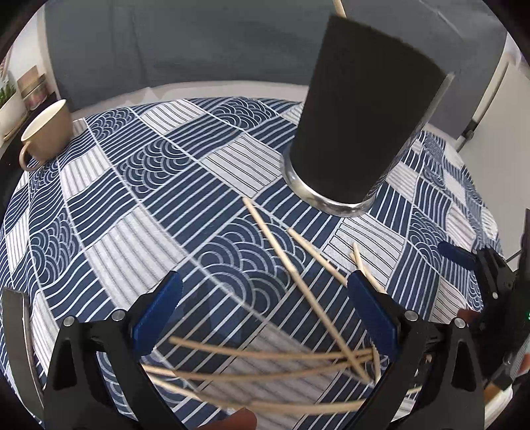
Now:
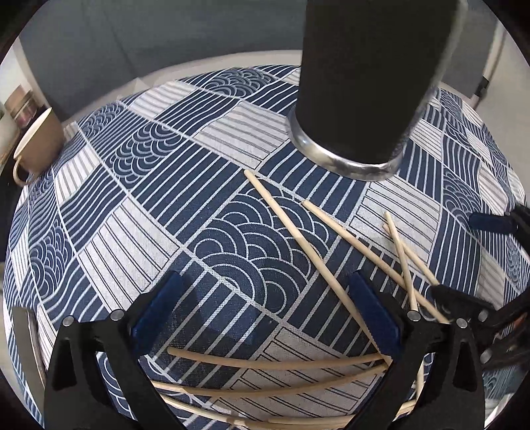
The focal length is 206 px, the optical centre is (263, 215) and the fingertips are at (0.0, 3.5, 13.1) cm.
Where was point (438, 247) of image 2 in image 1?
[398, 274]
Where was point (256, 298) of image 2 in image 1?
[245, 301]
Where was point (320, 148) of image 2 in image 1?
[305, 185]
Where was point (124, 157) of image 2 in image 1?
[136, 168]
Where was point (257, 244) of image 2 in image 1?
[249, 259]
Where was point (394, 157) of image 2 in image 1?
[368, 198]
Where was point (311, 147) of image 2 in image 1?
[298, 184]
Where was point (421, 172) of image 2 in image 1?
[391, 211]
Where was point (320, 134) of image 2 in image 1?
[307, 172]
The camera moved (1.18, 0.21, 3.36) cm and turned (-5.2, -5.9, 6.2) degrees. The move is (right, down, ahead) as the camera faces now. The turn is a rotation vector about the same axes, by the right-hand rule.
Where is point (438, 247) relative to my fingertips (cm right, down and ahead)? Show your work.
Match in image 1: (398, 274)
Lens distortion: too large to triangulate
Estimated depth ≈ 11.6 cm
Right of the camera ≈ 13.8 cm
Down from the camera ≈ 2.5 cm
Offset = (right, down, depth) − fingertips = (13.8, 2.5, 11.6) − (0.0, 3.5, 13.1) = (13.8, -1.0, -1.5) cm
Would closing now pinch that exact spot? no
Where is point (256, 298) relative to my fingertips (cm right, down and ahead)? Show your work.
Match in image 1: (245, 301)
Lens distortion: small
Without the rotation = (245, 301) rotated by (5.2, 5.9, -6.2) degrees = (275, 280)
Disparity in x = 275 − 256 = 19 px
Pixels from centre = 275 − 263 = 12 px
Depth = (focal length × move right − pixels from centre × move ahead) ÷ disparity = (206 × 1.18 − 12 × 3.36) ÷ 19 = (243.08 − 40.32) ÷ 19 = 202.76 ÷ 19 = 10.7 cm
Right of the camera ≈ -0.4 cm
Down from the camera ≈ 4.6 cm
Offset = (right, down, depth) − fingertips = (-0.4, 4.6, 10.7) − (0.0, 3.5, 13.1) = (-0.4, 1.1, -2.4) cm
Would closing now pinch that exact spot? maybe
